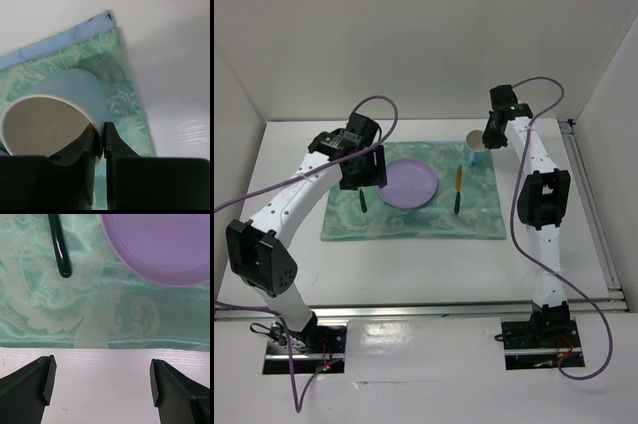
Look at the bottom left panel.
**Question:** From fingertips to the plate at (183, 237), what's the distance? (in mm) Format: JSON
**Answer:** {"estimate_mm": 219}

